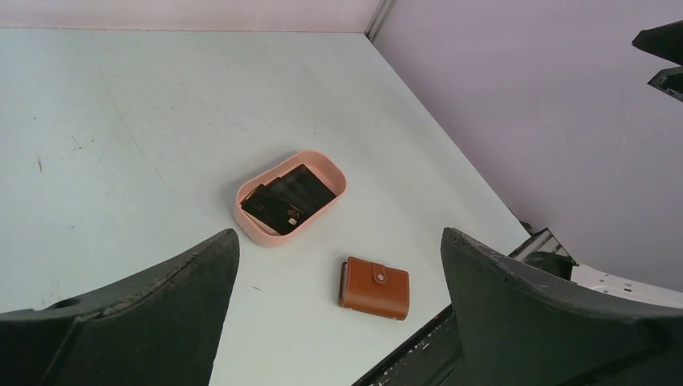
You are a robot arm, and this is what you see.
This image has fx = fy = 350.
Q1. Could you tell me whether the card holder at (x=373, y=285) would fit into a gap 3.7 in wide?
A1. yes

Q2. If I drew a straight line from the card holder at (x=373, y=285) to the pink tray at (x=323, y=168), how long would it be, in inches?
A2. 8.6

Q3. I need the length of the card holder at (x=373, y=285). I need it in inches.
A3. 4.2

